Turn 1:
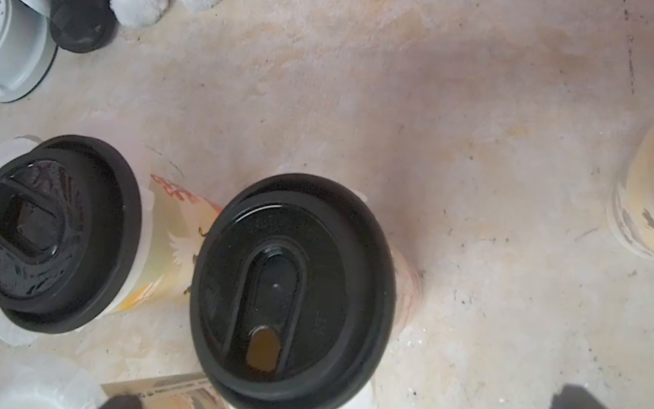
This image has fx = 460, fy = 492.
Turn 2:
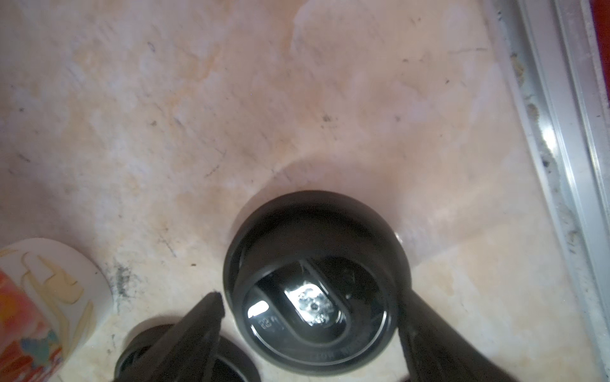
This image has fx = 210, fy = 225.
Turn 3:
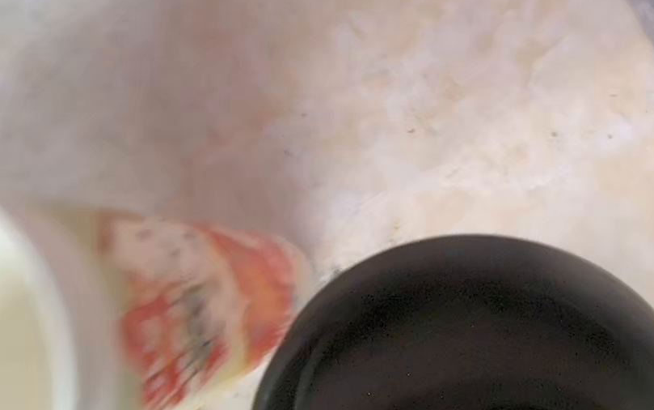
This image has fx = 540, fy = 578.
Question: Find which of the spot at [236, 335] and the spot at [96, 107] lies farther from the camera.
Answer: the spot at [96, 107]

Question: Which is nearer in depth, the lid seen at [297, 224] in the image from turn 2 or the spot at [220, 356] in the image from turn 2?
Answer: the lid seen at [297, 224] in the image from turn 2

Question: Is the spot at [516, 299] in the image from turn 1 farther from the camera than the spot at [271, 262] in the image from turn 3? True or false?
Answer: true

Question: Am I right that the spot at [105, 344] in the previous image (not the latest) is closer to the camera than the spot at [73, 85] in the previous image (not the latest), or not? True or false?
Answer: false

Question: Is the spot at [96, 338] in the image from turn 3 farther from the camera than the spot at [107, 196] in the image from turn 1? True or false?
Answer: false

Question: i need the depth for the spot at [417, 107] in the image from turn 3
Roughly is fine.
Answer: 28 centimeters

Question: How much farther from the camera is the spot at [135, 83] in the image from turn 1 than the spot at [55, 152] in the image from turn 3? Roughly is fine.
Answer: 11 centimeters

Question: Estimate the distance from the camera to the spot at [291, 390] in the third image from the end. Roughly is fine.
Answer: 17 centimeters

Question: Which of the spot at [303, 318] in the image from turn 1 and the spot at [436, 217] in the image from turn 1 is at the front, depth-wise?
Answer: the spot at [303, 318] in the image from turn 1

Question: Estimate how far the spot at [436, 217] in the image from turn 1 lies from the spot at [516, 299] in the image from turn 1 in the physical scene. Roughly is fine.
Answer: 8 centimeters

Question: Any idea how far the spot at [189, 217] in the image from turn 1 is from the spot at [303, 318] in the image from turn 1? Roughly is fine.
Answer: 13 centimeters

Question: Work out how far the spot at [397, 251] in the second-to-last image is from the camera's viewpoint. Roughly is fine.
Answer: 10 centimeters

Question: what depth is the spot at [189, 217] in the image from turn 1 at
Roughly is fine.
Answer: 28 centimeters

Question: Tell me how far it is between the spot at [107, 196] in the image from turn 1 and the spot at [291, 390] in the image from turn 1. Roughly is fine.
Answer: 12 centimeters

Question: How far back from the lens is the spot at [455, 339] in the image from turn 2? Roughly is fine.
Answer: 6 centimeters

